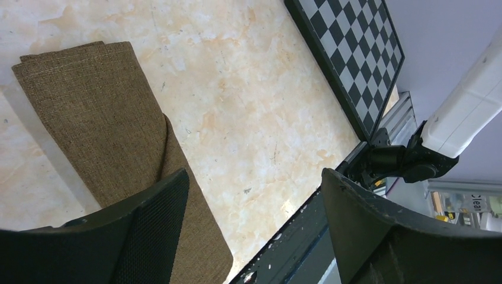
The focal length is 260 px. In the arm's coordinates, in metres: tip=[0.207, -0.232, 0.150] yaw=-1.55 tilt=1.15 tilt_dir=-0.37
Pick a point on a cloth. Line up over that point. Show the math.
Cloth: at (84, 83)
Where the gripper would land: (165, 175)
Error right in the picture: about -0.078 m
Error up in the picture: about 0.068 m
Picture right, in the arm's axes = (cos(yaw), sin(yaw)) = (cos(-1.55), sin(-1.55)) = (0.021, -1.000)
Picture up, in the arm's axes = (-sin(yaw), cos(yaw)) = (1.000, 0.021)
Move = error right * picture right + error up * picture up = -0.078 * (0.021, -1.000) + 0.068 * (1.000, 0.021) = (0.066, 0.079) m
Goal = tip + move = (0.207, -0.232) + (0.066, 0.079) = (0.273, -0.153) m
Distance to move = sqrt(0.066^2 + 0.079^2) = 0.103 m
Lined up before the move (within 0.02 m)? 0.103 >= 0.02, so no
